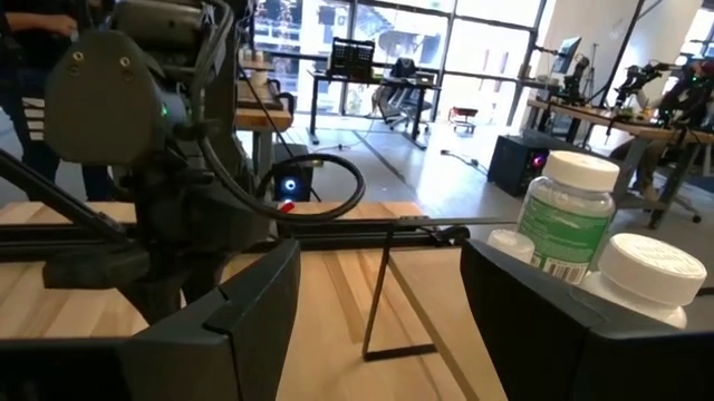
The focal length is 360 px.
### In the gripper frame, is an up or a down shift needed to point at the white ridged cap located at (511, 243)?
down

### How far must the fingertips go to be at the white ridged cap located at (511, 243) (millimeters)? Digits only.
181

